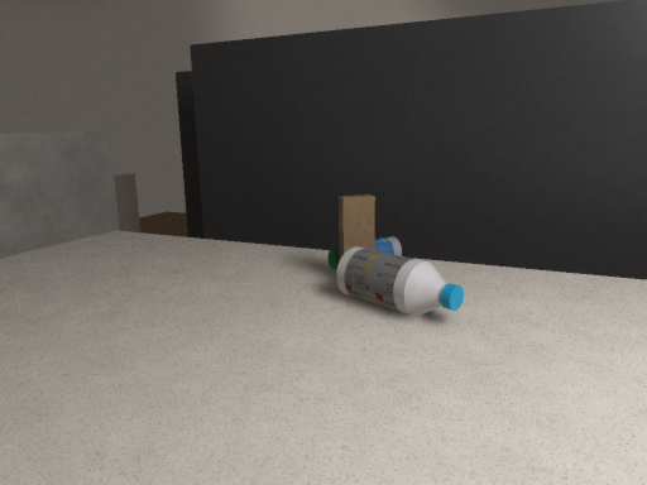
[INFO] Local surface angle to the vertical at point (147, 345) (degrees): 90
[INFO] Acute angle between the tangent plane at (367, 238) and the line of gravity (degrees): 0
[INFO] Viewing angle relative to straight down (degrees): 77
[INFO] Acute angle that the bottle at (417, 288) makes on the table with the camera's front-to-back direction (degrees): 42
